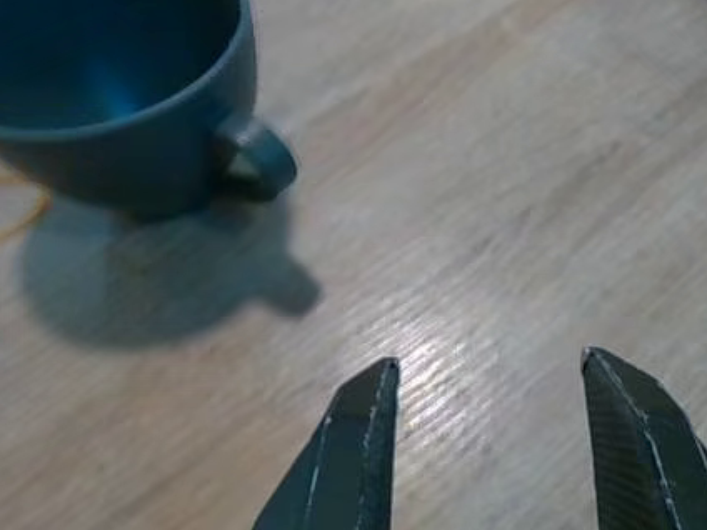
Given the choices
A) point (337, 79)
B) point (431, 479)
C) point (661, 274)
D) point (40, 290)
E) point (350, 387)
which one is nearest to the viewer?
point (350, 387)

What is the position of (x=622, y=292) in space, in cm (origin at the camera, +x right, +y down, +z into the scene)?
(8.6, 0.9, 20.8)

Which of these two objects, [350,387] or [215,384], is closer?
[350,387]

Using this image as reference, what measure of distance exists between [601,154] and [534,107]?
0.113ft

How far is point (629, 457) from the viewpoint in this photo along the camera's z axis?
79 millimetres

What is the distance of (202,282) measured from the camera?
234 millimetres

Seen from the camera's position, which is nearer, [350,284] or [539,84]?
[350,284]

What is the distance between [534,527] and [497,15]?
0.219 m

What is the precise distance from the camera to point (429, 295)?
0.219 metres

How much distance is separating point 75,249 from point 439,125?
0.458 feet

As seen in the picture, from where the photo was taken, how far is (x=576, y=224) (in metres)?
0.227

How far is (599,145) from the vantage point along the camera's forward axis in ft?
0.804

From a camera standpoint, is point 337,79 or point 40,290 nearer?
point 40,290

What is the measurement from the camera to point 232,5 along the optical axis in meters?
0.227

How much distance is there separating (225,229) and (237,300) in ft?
0.103

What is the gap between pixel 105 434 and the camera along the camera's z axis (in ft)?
0.679

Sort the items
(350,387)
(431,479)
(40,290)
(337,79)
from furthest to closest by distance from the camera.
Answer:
(337,79) > (40,290) > (431,479) > (350,387)

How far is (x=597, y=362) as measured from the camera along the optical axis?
0.096 meters

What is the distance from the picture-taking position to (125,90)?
263 mm

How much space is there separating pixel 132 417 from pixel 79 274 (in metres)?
0.062

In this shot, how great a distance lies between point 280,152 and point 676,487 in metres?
0.154

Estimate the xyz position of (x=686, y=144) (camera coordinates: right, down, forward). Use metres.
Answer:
(0.123, -0.045, 0.241)

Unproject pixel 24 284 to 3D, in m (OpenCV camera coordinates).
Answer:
(-0.112, 0.007, 0.245)
